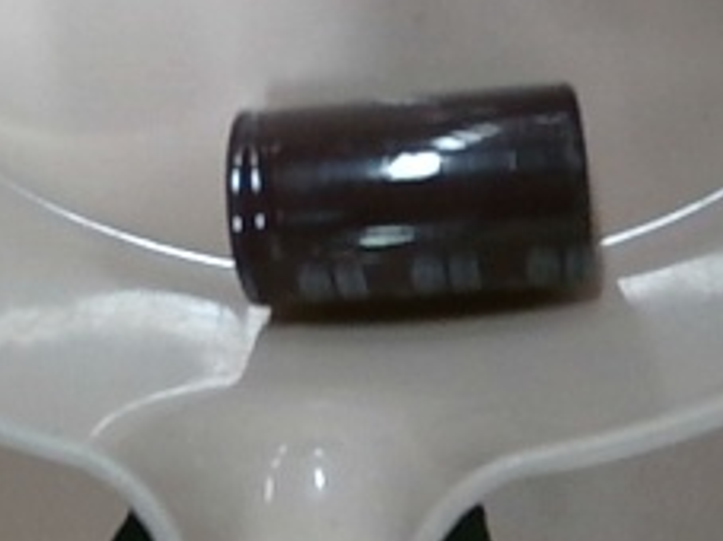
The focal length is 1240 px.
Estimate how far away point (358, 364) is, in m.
0.17
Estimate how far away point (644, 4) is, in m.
0.19
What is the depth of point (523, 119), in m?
0.18
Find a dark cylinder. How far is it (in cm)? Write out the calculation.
Location: (422, 202)
Endpoints: (231, 220), (587, 189)
Size in the image = √((587 − 231)² + (220 − 189)²) = 357 px
Physical size ≈ 5.1 cm
Depth = focal length × physical size / size in the image = 1240 × 5.1 / 357 = 17.7 cm
